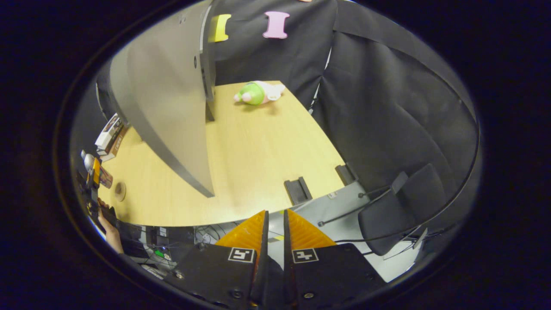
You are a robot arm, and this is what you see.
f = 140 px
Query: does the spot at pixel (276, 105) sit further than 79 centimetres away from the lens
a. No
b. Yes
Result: a
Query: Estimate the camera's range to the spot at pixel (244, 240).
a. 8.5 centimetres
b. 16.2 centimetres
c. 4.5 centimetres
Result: a
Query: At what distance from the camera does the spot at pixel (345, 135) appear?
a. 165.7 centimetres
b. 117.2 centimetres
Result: b
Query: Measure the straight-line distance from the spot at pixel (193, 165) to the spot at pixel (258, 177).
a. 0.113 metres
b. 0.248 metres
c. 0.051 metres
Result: b
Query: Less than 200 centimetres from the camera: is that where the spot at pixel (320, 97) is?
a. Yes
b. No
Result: a
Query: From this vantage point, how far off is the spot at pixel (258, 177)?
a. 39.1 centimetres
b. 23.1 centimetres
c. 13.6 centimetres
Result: a
